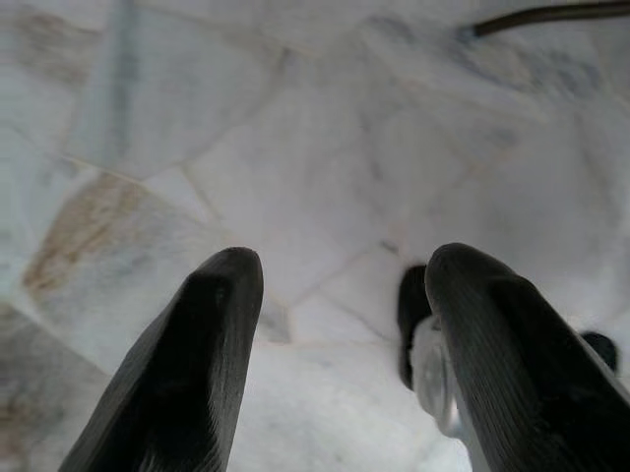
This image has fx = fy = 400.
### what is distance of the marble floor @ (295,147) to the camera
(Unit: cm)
69.6

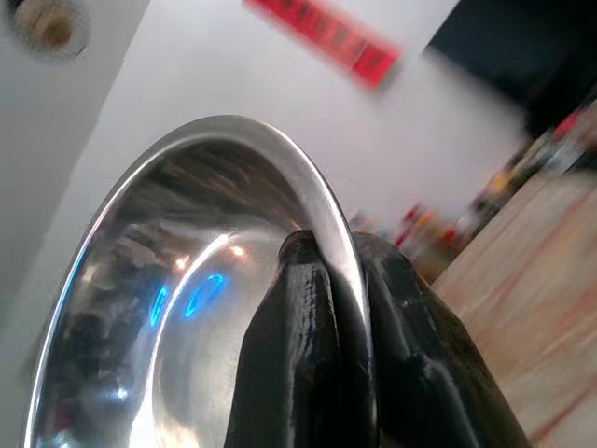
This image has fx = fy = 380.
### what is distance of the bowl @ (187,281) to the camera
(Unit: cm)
17.5

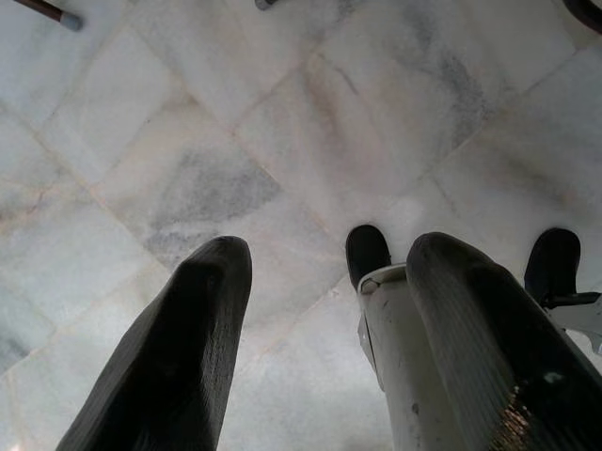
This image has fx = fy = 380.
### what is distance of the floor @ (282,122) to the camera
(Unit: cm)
65.9

